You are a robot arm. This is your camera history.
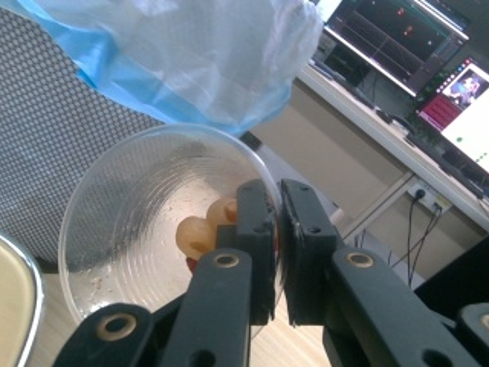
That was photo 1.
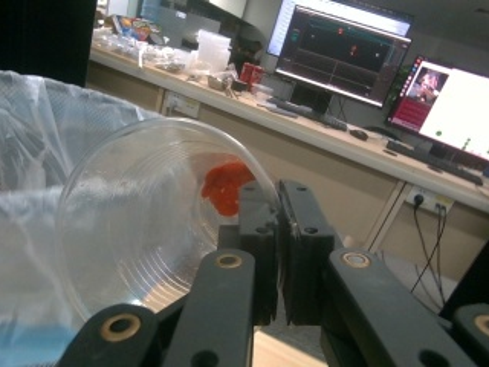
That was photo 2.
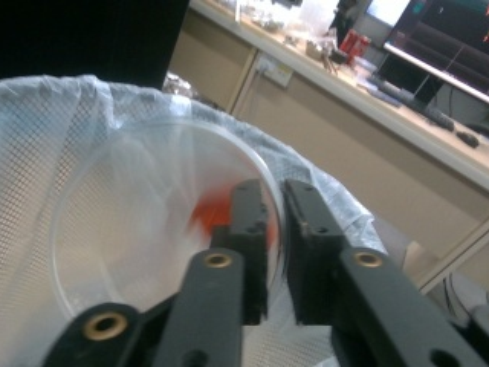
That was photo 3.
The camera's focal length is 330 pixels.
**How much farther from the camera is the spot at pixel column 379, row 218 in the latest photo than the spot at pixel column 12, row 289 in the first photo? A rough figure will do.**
1.2m

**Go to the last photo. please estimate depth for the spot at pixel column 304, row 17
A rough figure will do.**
Approx. 1.5m

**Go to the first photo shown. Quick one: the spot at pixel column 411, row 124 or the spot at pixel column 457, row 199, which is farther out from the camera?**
The spot at pixel column 411, row 124

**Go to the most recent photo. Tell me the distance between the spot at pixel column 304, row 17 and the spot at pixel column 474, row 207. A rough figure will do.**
Approx. 1.0m

